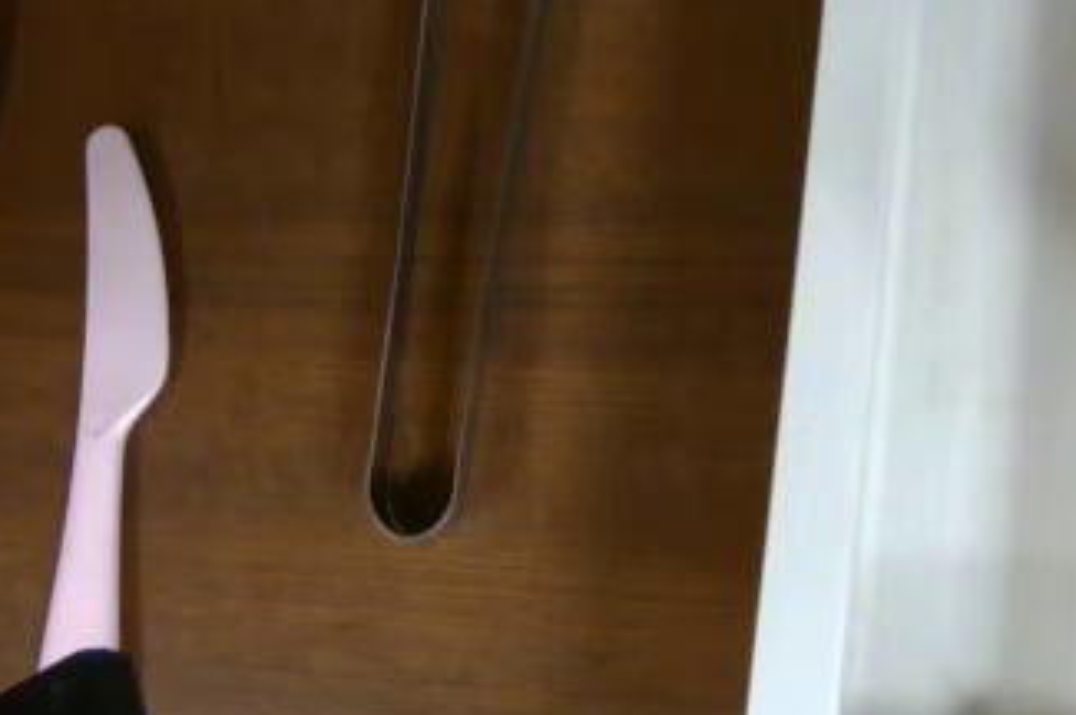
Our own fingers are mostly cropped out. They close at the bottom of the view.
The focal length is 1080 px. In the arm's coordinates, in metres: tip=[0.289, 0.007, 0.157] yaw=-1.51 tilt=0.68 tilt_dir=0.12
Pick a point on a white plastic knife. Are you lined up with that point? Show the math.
White plastic knife: pixel (100, 418)
Spot straight below the gripper: (687, 620)
Gap right in the image ≈ -0.147 m
Gap up in the image ≈ 0.048 m
Image right, in the arm's axes = (cos(yaw), sin(yaw)) = (cos(-1.51), sin(-1.51)) = (0.061, -0.998)
Image up, in the arm's axes = (-sin(yaw), cos(yaw)) = (0.998, 0.061)
Move = gap right × image right + gap up × image up = -0.147 × (0.061, -0.998) + 0.048 × (0.998, 0.061) = (0.039, 0.150) m
Goal = tip + move = (0.289, 0.007) + (0.039, 0.150) = (0.328, 0.157) m
Length of the move = √(0.039² + 0.150²) = 0.155 m
Lined up (within 0.02 m)? 0.155 ≥ 0.02, so no
